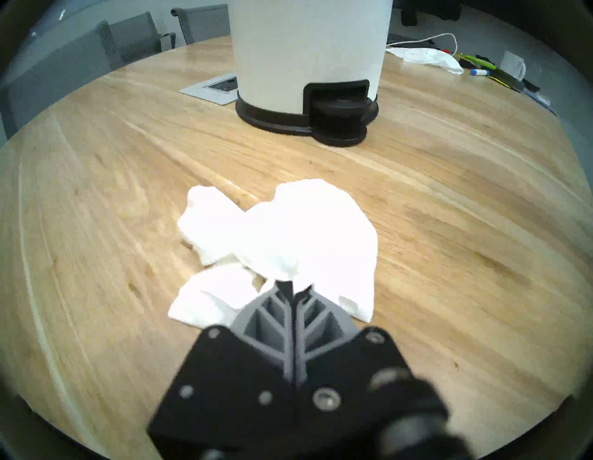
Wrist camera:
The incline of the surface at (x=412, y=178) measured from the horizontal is 0 degrees.
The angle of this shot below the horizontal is 51 degrees.
